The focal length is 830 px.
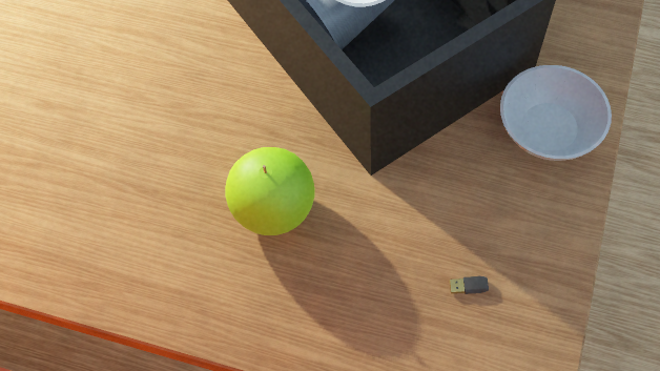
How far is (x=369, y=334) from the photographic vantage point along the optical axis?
706 mm

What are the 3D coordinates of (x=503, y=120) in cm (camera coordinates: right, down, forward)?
(15.9, -6.0, 75.7)

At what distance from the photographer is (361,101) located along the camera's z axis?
0.680 metres

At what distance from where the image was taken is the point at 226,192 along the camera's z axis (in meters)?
0.719

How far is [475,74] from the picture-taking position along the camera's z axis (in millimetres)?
741

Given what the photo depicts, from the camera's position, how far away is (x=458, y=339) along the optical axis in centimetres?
70.0

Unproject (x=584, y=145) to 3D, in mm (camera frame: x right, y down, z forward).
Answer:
(235, -37, 762)

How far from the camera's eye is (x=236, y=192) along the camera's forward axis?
0.703 m

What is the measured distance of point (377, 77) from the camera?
32.28 inches

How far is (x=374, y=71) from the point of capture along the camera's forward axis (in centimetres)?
82.3

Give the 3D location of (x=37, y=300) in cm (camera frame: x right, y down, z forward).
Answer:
(-25.6, 10.0, 73.4)

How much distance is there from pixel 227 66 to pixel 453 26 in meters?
0.232

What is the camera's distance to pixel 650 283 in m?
1.484

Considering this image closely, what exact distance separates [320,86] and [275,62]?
0.319 ft
